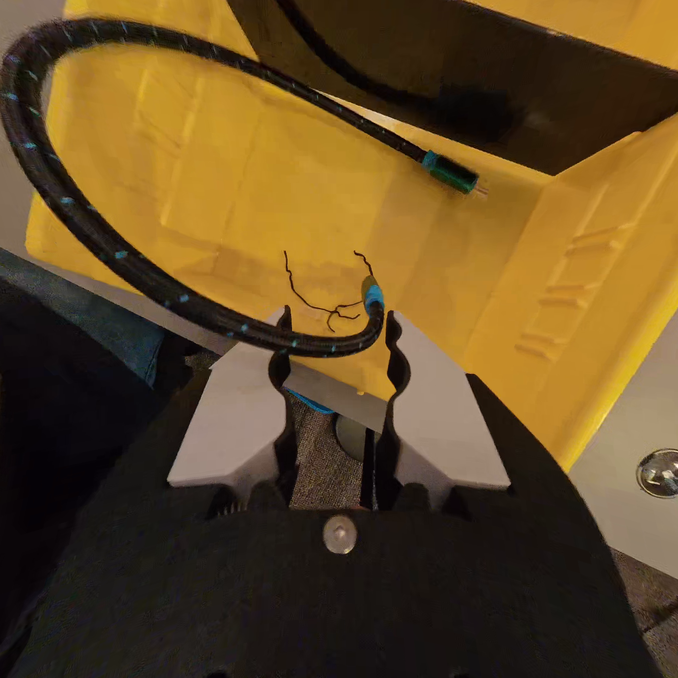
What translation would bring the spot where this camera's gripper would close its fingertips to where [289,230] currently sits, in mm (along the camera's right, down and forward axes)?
(-34, -59, 41)

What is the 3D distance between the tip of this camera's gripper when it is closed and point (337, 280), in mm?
49

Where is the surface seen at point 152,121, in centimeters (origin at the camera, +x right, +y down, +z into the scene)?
(-8.4, -9.8, 12.8)

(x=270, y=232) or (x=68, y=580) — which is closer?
(x=68, y=580)

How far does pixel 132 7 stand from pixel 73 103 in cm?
4.2

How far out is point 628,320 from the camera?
92 mm

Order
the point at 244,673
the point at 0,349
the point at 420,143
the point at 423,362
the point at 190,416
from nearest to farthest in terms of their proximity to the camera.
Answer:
the point at 244,673
the point at 190,416
the point at 423,362
the point at 420,143
the point at 0,349

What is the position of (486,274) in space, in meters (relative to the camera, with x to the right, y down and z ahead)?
(0.094, -0.041, 0.182)

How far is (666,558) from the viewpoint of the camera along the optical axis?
19.4 cm

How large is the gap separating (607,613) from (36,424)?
0.40 metres

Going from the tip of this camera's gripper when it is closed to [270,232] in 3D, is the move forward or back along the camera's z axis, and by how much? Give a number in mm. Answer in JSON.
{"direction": "forward", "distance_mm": 42}

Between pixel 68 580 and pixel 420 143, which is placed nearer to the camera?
pixel 68 580

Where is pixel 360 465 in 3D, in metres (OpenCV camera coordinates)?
(0.072, 0.429, 0.964)

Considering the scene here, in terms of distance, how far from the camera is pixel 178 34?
115mm

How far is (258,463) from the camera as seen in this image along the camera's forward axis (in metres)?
0.07

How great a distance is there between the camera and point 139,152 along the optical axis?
12.9cm

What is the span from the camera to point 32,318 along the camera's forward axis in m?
0.27

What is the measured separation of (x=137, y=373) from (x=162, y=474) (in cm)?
35.3

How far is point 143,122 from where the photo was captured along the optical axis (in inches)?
4.91

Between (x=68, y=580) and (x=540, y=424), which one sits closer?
(x=68, y=580)

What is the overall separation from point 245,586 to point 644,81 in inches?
6.97

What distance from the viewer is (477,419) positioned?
0.08m

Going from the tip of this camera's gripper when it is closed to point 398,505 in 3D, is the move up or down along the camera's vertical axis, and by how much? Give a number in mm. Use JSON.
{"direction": "down", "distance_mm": 48}

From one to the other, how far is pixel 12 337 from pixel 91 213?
32.3cm

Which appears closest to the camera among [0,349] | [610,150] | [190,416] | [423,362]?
[190,416]

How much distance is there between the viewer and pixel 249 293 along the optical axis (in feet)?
0.65

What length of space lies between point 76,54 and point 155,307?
0.15 meters
